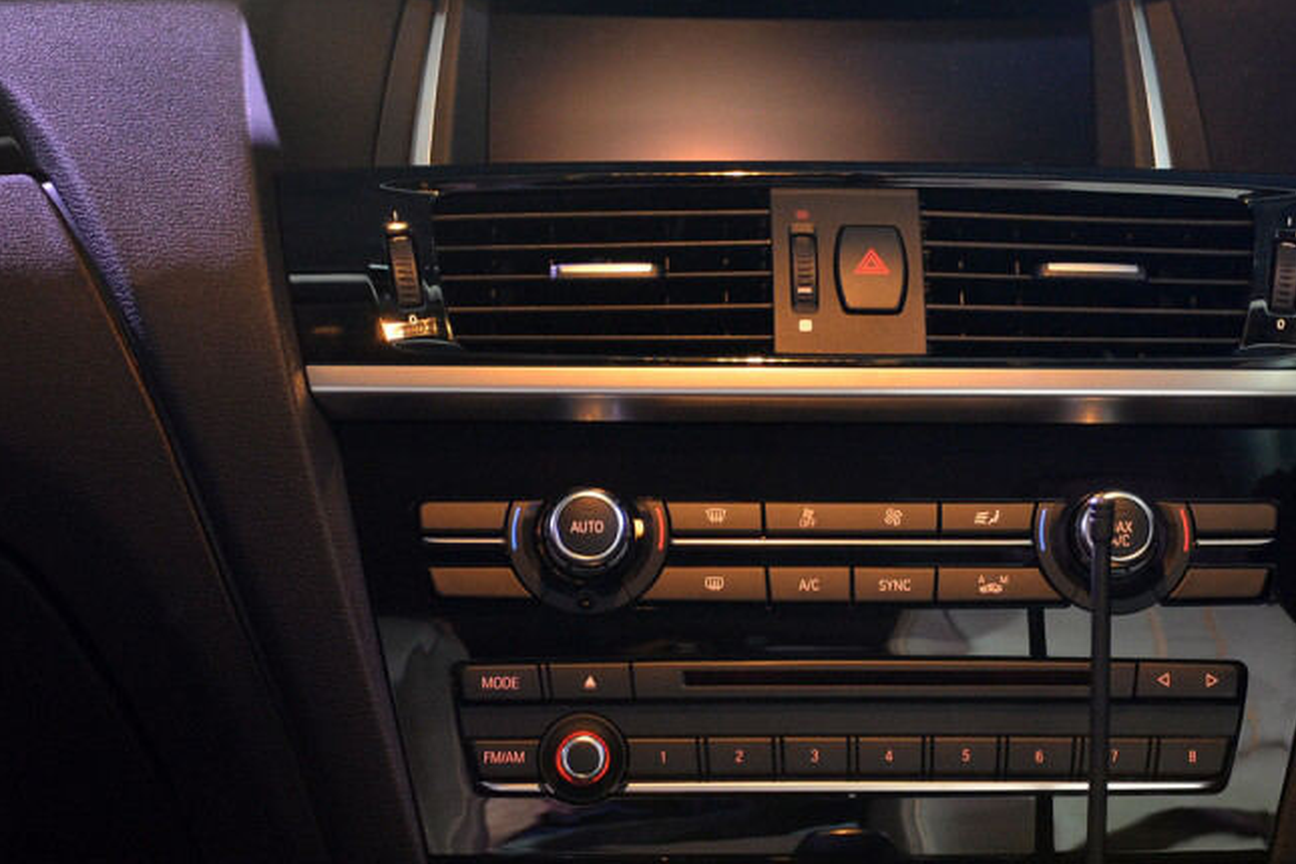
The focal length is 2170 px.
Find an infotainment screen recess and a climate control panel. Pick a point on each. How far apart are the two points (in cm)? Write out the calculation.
Infotainment screen recess: pixel (790, 93), depth ≈ 63.0 cm
Climate control panel: pixel (846, 549), depth ≈ 58.7 cm
Offset across the image ≈ 13.1 cm
Depth offset = 63.0 - 58.7 = 4.3 cm
Distance = √(offset across the image² + depth offset²) = √(13.1² + 4.3²) = 13.8 cm
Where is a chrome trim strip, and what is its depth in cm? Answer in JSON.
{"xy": [879, 384], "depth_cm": 57.2}
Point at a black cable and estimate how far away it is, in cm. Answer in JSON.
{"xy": [1100, 762], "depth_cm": 58.1}
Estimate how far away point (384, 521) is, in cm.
59.2
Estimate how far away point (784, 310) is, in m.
0.572
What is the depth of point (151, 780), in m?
0.637
